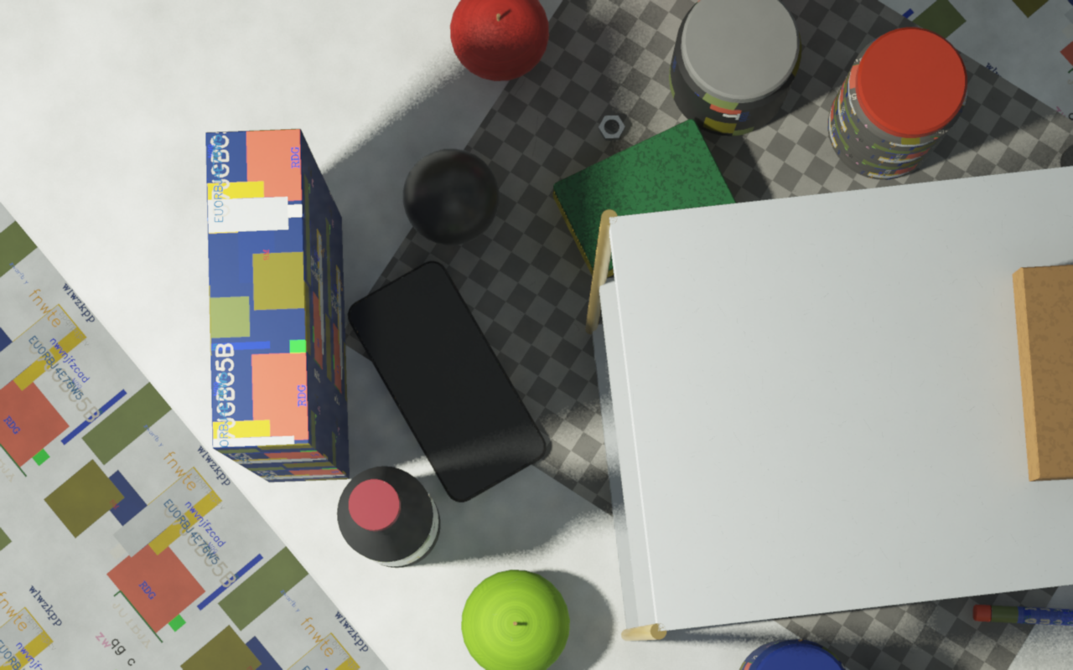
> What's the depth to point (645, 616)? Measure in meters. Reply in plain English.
Estimated at 1.39 meters.
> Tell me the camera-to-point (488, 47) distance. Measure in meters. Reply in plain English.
Depth: 1.61 meters.
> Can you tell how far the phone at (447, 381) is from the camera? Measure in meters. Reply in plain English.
Roughly 1.63 meters.
